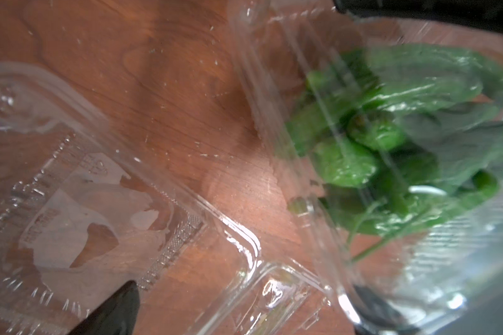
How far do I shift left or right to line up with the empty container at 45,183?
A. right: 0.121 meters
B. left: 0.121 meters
B
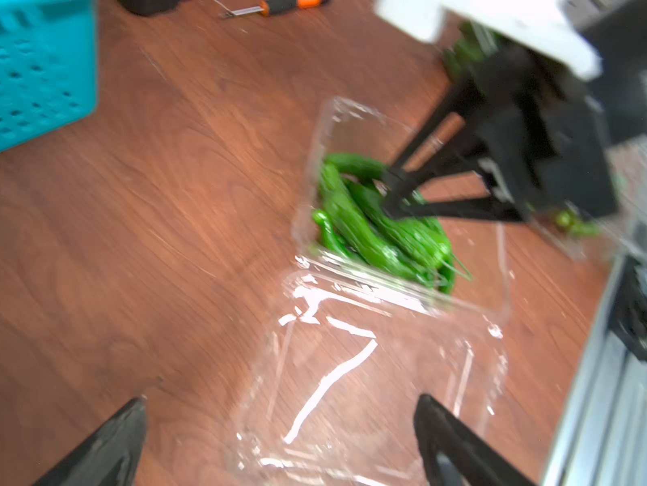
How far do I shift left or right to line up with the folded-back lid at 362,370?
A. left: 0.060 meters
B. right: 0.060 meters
B
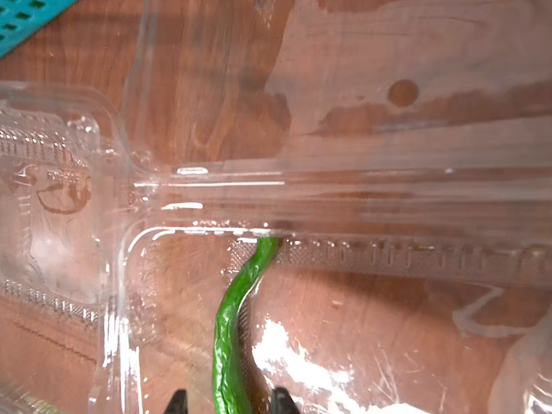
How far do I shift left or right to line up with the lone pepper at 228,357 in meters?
Left: 0.006 meters.
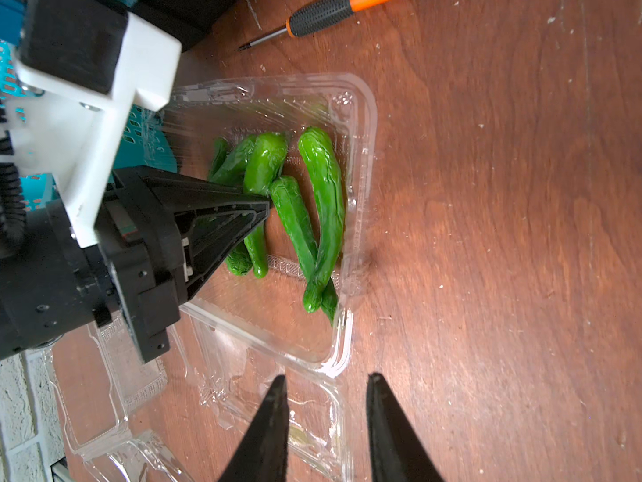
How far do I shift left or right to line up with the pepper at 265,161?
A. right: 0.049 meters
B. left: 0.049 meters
B
